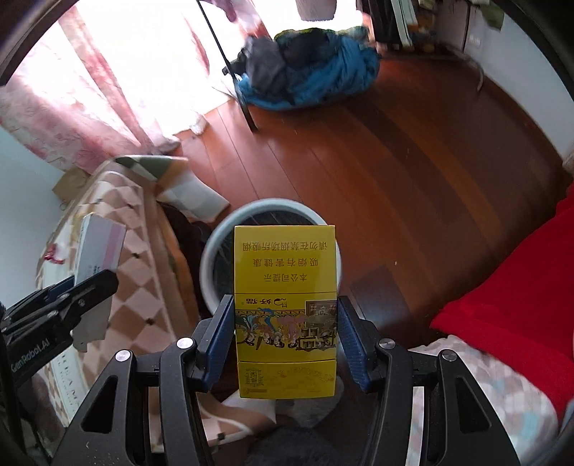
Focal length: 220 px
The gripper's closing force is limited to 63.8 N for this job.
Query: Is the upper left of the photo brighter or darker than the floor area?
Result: Brighter, near the curtain
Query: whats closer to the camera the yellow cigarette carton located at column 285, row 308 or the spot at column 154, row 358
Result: The spot at column 154, row 358
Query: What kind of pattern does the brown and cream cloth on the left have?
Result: Checkered
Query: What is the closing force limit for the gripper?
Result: 63.8 N
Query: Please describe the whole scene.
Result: A wide-angle view looks down into a room with a reddish-brown floor, where black gripper fingers are on either side of a yellow box. On the left are a white box by another black gripper, a table with a patterned cloth and a pink curtain. A blue bag filled with dark cloth sits at the back, and red fabric lies on the right.
